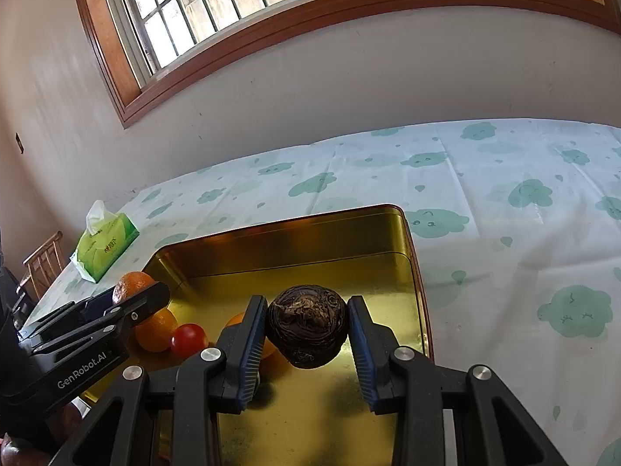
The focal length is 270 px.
Can you estimate how wide the dark wrinkled fruit at (307, 317) actually is (centimeters)? Digits only. -> 4
Compute the depth of the green tissue pack at (108, 236) in camera coordinates. Report lengths in centimeters. Digits only. -> 38
Tell me the distance from the viewpoint to the dark wrinkled fruit at (307, 317). Report lengths in centimeters. Digits only. -> 11
